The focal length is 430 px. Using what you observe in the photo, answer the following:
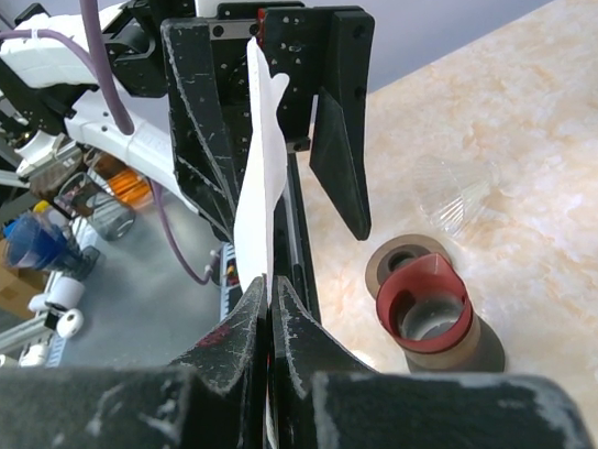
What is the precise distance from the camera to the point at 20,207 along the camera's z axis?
2.991 m

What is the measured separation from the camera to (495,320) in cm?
43.7

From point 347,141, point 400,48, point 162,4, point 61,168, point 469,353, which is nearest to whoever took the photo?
point 347,141

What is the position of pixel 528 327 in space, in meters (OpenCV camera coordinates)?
(0.220, 0.099, 0.418)

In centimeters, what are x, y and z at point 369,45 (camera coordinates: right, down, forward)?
(3.9, -9.8, 23.7)

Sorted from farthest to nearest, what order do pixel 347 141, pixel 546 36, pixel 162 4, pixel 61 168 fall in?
pixel 61 168, pixel 546 36, pixel 162 4, pixel 347 141

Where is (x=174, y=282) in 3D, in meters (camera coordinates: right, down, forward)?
(-0.207, 0.095, 0.705)

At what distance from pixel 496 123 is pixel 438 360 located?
376mm

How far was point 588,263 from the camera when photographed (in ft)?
1.401

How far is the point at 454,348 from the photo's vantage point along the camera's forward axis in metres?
0.335

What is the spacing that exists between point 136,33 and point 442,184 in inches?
16.01

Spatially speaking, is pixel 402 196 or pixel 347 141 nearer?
pixel 347 141

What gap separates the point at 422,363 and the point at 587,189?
0.282 m

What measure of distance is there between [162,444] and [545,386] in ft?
0.098

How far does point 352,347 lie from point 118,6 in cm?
41.6

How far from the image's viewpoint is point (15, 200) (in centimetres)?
296.9

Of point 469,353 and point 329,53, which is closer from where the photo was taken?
point 329,53

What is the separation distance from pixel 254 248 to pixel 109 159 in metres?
0.828

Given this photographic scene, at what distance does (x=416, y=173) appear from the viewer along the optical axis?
1.981 feet

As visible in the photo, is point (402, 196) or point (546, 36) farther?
point (546, 36)

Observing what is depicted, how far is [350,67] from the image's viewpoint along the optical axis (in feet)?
0.778

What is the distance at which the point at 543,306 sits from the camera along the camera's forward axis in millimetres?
423

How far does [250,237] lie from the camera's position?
15.5 cm
